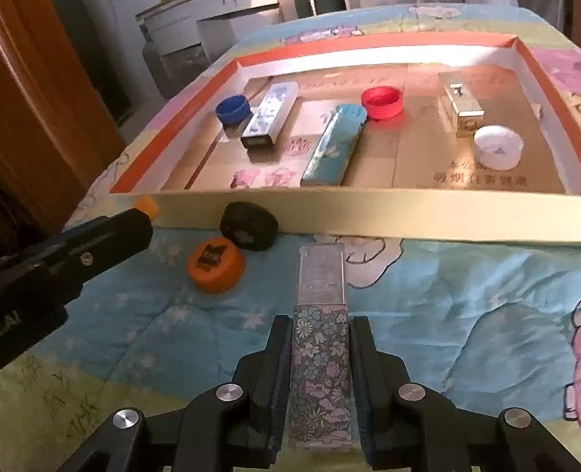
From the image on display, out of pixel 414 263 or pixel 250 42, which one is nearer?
pixel 414 263

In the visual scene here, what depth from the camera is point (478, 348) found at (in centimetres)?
11.5

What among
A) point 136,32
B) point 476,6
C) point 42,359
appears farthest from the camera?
point 136,32

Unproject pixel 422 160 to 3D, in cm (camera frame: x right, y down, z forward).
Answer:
(7.8, -4.6, 19.3)

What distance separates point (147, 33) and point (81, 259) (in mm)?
2175

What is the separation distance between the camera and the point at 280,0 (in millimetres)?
1421

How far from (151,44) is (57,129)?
2019 mm

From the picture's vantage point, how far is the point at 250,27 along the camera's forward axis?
5.600 feet

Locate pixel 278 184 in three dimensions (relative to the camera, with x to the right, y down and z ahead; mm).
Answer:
(-8, -33, 218)

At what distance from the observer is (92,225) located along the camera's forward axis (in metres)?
0.123

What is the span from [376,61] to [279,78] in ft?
0.345

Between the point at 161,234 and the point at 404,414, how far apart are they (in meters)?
0.194

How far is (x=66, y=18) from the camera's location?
179.4cm

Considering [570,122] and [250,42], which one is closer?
[570,122]

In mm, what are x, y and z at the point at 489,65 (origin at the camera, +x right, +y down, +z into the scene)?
(180, -159, 251)

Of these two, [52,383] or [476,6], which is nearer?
[52,383]

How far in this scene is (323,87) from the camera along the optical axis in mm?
294

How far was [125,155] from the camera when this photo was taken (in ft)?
1.075

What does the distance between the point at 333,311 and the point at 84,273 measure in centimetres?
9.3

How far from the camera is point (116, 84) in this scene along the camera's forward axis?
2419 mm

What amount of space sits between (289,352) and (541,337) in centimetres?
10.1

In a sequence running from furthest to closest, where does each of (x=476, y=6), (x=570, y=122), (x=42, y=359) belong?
1. (x=476, y=6)
2. (x=42, y=359)
3. (x=570, y=122)

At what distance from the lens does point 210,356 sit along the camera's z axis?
0.152 meters
